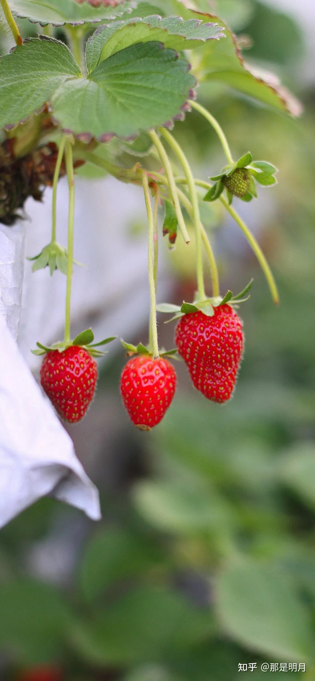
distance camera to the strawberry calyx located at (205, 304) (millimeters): 375
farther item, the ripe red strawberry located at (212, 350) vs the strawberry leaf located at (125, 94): ripe red strawberry
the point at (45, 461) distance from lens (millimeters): 294
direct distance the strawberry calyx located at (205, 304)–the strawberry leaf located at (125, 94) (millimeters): 99
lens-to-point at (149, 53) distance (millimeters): 329
